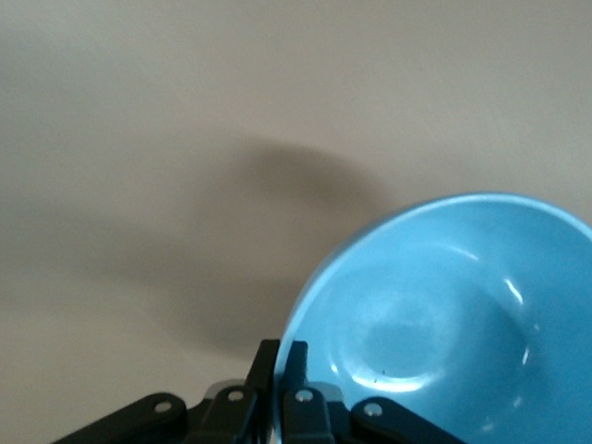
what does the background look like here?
it's a plain, pale greyish-beige surface with soft shadows on it.

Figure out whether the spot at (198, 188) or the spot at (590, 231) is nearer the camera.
the spot at (590, 231)

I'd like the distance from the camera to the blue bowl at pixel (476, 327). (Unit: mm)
around 189 millimetres

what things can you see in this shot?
a blue bowl and a black gripper

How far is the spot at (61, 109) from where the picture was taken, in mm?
around 216 millimetres

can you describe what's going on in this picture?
a black gripper is at the bottom of the view, with its fingers on either side of the rim of a shiny blue bowl. the bowl's inside is facing the camera and catching some bright reflections. behind it is a plain pale surface with a blurry shadow.

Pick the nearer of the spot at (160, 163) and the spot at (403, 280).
the spot at (403, 280)

